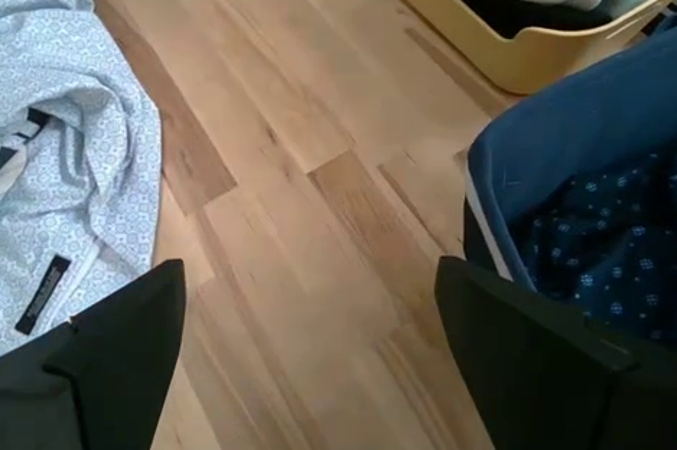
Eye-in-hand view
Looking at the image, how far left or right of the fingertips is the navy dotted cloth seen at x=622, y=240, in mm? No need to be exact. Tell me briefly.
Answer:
Maybe 147 millimetres to the right.
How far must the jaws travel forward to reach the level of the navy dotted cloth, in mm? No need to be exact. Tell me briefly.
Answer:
Looks like 96 millimetres.
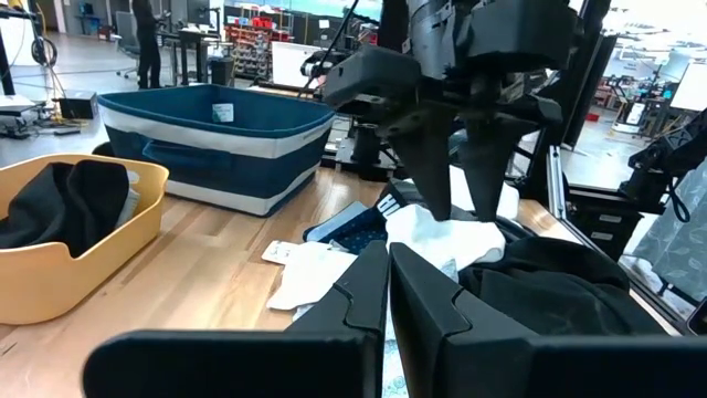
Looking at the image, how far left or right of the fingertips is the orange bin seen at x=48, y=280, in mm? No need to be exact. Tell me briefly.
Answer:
Maybe 259 millimetres to the left.
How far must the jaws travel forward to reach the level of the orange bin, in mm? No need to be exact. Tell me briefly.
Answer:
Looks like 149 millimetres.
